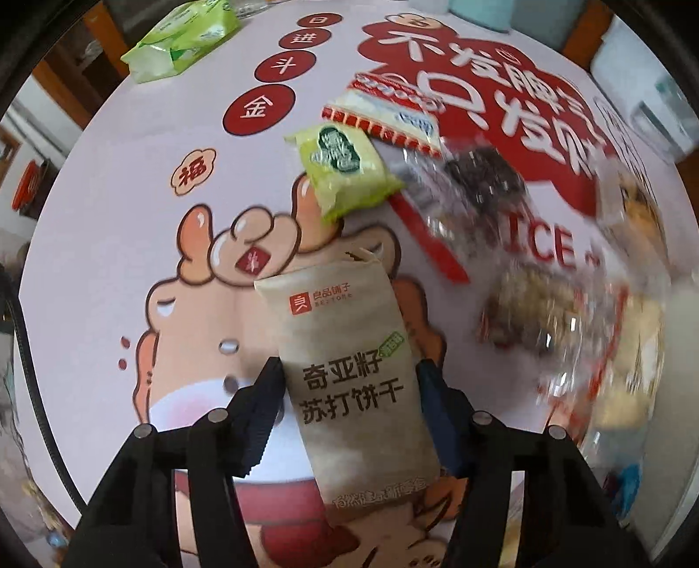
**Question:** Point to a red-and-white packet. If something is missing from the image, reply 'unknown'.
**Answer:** (384, 113)

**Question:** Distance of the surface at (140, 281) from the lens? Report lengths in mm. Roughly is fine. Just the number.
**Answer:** 129

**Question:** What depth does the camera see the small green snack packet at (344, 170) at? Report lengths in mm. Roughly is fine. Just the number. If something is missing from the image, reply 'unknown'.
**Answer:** 127

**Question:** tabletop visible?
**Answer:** Yes.

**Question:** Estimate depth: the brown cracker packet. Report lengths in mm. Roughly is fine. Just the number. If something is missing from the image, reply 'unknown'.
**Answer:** 106

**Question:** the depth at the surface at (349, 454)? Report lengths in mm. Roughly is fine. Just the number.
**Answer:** 98

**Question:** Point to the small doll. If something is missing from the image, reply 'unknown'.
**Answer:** unknown

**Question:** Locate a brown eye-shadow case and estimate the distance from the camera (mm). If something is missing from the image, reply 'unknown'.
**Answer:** unknown

